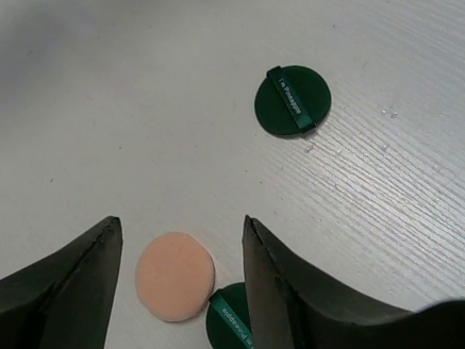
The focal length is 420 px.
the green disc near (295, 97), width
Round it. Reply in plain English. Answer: I'd say 5 centimeters.
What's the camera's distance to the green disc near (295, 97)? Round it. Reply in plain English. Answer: 28 centimeters or so.
